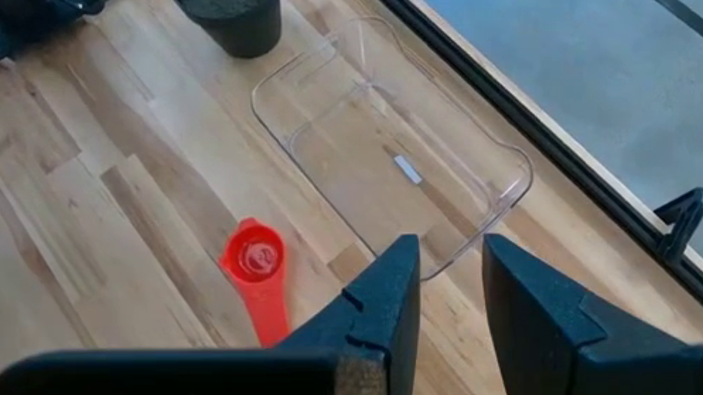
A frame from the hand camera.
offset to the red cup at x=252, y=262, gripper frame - left 0.179 m, down 0.200 m, forward 0.321 m
